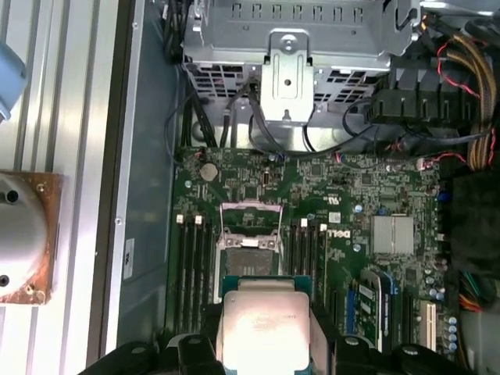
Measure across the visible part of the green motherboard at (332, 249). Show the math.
True span ≈ 30.1 cm
Opposite edges: (170, 237), (436, 258)
Apparent span = √((436 - 170)² + (258 - 237)²) = 267 px
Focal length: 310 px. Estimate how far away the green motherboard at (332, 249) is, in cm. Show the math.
Distance = focal length · true span / apparent span = 310 · 30.1 / 267 = 34.9 cm
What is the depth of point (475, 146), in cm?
29.3
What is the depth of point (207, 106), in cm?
38.4
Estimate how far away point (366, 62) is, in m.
0.285
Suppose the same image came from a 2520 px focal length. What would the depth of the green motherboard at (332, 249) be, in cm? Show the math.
Distance = focal length · true span / apparent span = 2520 · 30.1 / 267 = 284.1 cm
